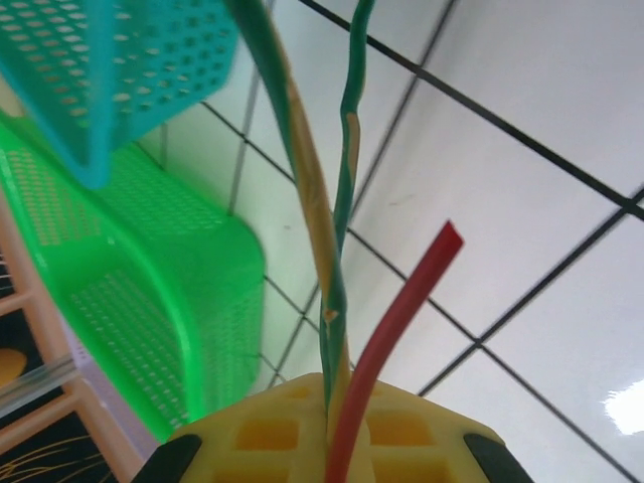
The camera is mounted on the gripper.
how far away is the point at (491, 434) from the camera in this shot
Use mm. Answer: 63 millimeters
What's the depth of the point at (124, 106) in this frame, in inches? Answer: 7.5 inches
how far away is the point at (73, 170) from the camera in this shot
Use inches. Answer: 8.9 inches
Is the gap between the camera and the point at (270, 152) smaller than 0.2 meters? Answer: No
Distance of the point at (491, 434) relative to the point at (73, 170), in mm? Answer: 246 millimeters
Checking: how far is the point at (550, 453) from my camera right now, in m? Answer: 0.208 meters
